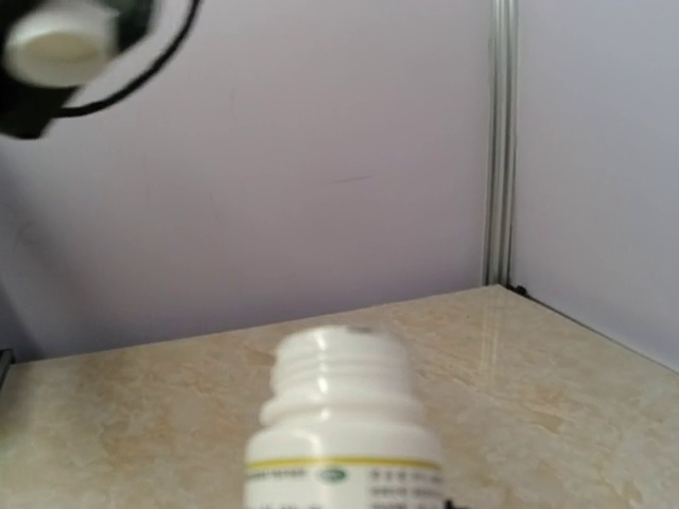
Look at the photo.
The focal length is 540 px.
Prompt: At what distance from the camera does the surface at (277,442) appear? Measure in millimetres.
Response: Approximately 80 millimetres.

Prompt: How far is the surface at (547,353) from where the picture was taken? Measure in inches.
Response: Roughly 23.7 inches from the viewpoint.

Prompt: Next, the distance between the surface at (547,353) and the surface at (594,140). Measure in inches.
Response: approx 11.3 inches

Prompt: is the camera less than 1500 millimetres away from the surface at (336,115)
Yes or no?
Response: Yes.

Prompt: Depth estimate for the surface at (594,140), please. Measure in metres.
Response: 0.661 metres or so.

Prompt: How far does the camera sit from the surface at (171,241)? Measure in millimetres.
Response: 685 millimetres from the camera.

